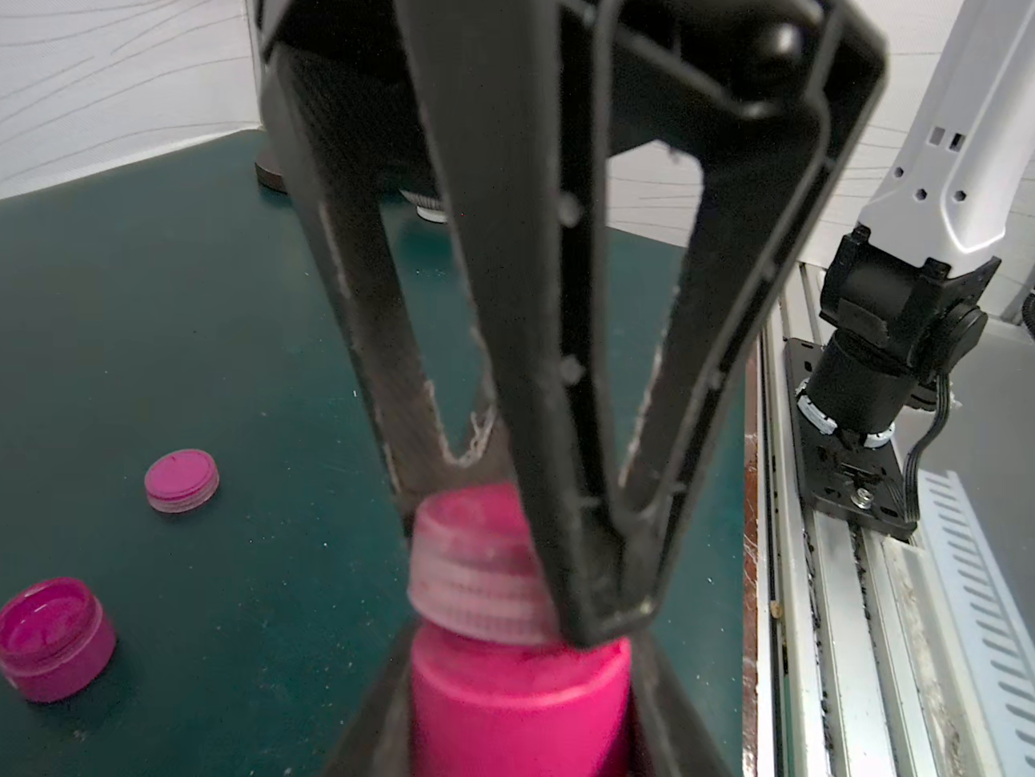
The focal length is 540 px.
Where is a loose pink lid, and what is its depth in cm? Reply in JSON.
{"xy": [181, 478], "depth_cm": 28.8}
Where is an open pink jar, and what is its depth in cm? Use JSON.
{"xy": [53, 638], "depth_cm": 20.9}
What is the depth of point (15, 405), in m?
0.322
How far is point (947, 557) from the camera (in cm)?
33.3
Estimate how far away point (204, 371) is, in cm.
37.0
